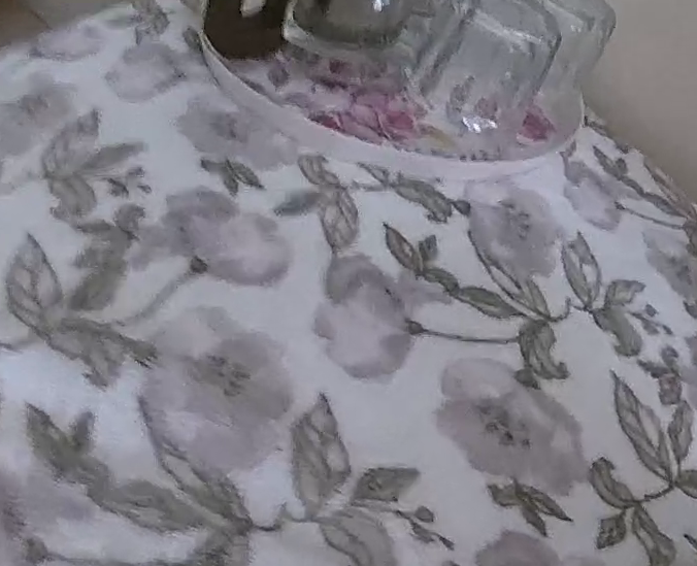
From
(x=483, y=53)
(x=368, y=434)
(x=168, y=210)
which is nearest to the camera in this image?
(x=368, y=434)

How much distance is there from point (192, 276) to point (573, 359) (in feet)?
0.614

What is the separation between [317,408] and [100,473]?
8.9cm

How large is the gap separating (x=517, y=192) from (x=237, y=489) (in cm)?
24.5

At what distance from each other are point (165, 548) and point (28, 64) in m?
0.310

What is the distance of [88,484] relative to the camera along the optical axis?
209 millimetres

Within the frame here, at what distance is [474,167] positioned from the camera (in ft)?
1.179

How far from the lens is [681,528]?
0.252m

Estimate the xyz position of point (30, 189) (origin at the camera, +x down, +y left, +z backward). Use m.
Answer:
(-0.054, 0.160, -0.288)

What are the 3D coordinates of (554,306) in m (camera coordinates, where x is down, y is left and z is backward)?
(0.011, -0.107, -0.319)

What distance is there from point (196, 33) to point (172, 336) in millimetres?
241

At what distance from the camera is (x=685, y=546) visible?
24.6 cm

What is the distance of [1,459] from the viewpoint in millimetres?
207

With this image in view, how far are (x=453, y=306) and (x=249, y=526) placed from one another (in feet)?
0.475

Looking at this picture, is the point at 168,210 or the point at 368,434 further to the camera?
the point at 168,210

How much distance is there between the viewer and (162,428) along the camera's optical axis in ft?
0.753

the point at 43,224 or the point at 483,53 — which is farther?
the point at 483,53

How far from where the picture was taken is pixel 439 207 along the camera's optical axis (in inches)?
13.49

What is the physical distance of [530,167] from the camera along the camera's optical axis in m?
0.384

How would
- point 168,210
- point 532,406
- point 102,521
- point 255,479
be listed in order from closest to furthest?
1. point 102,521
2. point 255,479
3. point 532,406
4. point 168,210

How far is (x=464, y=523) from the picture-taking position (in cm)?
23.1

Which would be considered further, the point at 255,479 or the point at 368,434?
the point at 368,434

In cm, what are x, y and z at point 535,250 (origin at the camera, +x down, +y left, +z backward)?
(-2.0, -10.3, -34.3)
